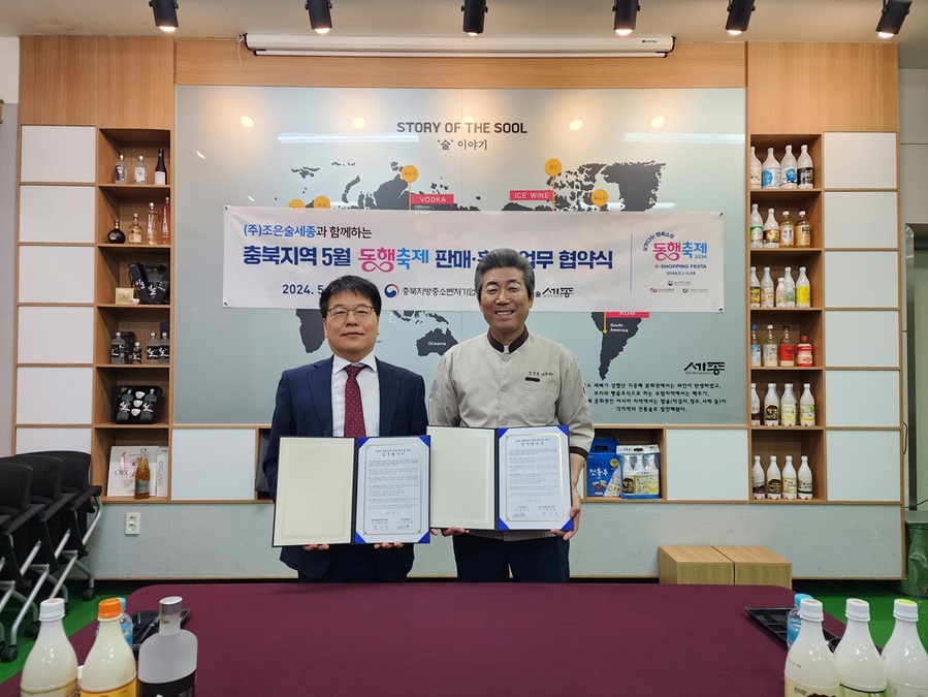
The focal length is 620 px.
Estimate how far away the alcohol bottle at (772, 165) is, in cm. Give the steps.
Endpoints: (771, 147), (770, 188)
Actual size: about 25.5 cm
Size in pixels = sqrt((771 - 770)^2 + (188 - 147)^2) = 41 px
Distance from the camera = focal length * actual size / size in pixels = 620 * 25.5 / 41 = 385.6 cm
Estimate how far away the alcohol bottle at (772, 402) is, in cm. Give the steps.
Endpoints: (771, 382), (772, 426)
Actual size: about 26.2 cm
Size in pixels = sqrt((772 - 771)^2 + (426 - 382)^2) = 44 px
Distance from the camera = focal length * actual size / size in pixels = 620 * 26.2 / 44 = 369.2 cm
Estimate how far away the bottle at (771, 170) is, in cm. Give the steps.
Endpoints: (771, 147), (770, 188)
Actual size: about 25.6 cm
Size in pixels = sqrt((771 - 770)^2 + (188 - 147)^2) = 41 px
Distance from the camera = focal length * actual size / size in pixels = 620 * 25.6 / 41 = 387.1 cm
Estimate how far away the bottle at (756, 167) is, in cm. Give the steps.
Endpoints: (754, 146), (753, 189)
Actual size: about 26.3 cm
Size in pixels = sqrt((754 - 753)^2 + (189 - 146)^2) = 43 px
Distance from the camera = focal length * actual size / size in pixels = 620 * 26.3 / 43 = 379.2 cm
